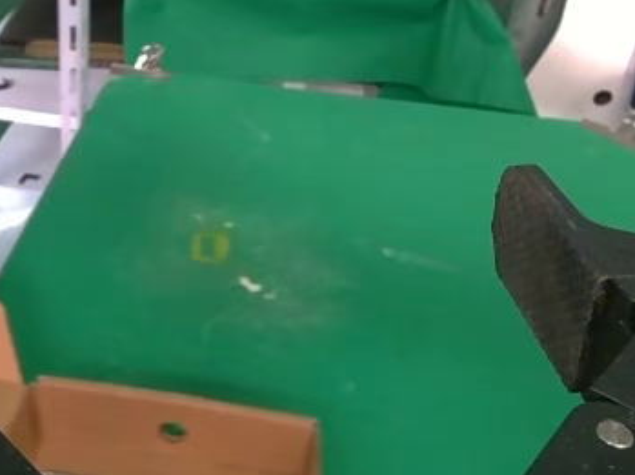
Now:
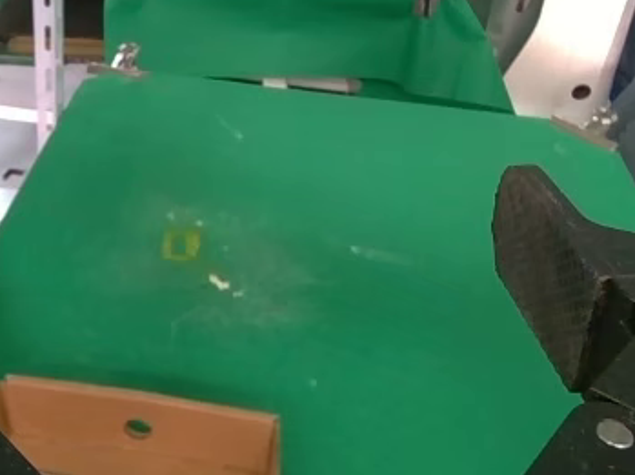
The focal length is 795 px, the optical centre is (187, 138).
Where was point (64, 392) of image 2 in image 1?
[98, 394]
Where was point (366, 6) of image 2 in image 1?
[388, 9]
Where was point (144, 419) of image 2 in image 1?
[179, 422]
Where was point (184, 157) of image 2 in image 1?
[211, 158]
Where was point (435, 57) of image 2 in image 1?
[458, 60]
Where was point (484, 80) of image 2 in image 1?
[508, 84]
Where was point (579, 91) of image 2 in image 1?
[600, 97]
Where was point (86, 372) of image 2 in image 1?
[117, 374]
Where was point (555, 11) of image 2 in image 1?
[576, 16]
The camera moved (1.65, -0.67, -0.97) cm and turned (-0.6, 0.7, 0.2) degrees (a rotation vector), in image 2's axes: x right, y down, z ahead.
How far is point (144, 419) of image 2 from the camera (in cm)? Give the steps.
In image 1: (179, 422)
Lens distortion: small
With the camera's turn undone = (179, 422) rotated by (0.6, -0.7, -0.2) degrees = (170, 413)
Parallax in x = 170 - 144 = 26 px
Pixels from centre = 170 - 187 = -17 px
Depth = (focal length * move right - pixels from centre * move ahead) / parallax = (795 * 1.65 - (-17) * (-0.97)) / 26 = (1311.75 - 16.49) / 26 = 1295.26 / 26 = 49.8 cm
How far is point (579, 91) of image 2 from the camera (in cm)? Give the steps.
In image 1: (600, 97)
Lens distortion: small
With the camera's turn undone = (600, 97) rotated by (0.6, -0.7, -0.2) degrees = (588, 88)
Parallax in x = 588 - 579 = 9 px, too small to triangulate
Estimated depth ≈ 192.6 cm
